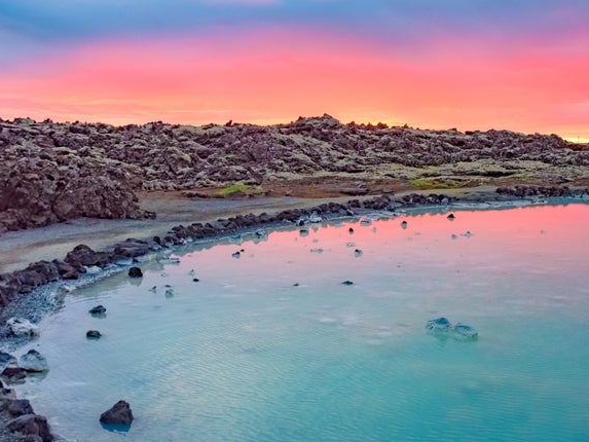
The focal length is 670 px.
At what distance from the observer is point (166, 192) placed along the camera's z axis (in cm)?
2914

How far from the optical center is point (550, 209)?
27.3 metres

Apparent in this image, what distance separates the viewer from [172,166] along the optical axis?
34659mm

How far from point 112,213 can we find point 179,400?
14.1m

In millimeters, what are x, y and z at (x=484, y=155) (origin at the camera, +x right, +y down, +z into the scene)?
(13602, -4674, 47622)

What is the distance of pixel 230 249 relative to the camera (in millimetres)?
18441

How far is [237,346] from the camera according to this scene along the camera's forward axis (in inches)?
400

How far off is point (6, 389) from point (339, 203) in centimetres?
1977

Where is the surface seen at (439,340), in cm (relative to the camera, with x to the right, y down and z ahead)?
(218, 180, 1005)

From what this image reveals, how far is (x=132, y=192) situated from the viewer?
22.4 meters

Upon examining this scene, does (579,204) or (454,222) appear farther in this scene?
(579,204)

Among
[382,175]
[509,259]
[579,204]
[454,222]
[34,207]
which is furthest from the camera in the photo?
[382,175]

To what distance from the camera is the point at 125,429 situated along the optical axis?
7.15 metres

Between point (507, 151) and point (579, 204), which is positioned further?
point (507, 151)

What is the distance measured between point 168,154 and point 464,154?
22.0m

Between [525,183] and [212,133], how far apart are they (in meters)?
19.2

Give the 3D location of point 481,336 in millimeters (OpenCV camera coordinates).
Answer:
(2853, 1764, 10149)

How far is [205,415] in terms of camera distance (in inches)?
301

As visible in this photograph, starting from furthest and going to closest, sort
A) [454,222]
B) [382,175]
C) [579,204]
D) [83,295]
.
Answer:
[382,175]
[579,204]
[454,222]
[83,295]

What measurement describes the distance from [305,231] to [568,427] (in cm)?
1455

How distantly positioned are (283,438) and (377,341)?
131 inches

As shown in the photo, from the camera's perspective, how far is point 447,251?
690 inches

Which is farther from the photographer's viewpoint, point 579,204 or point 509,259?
point 579,204
